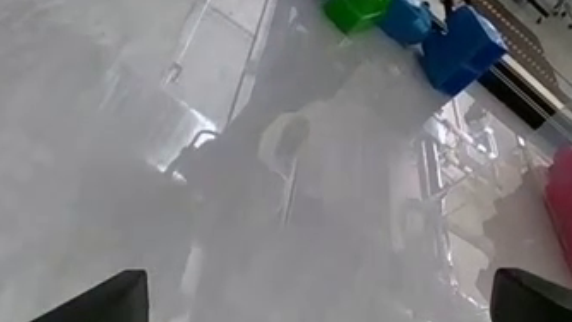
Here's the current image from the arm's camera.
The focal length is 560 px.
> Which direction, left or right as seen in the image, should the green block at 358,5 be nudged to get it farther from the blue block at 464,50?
Left
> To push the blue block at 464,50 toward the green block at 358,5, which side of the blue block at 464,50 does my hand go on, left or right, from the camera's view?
Right
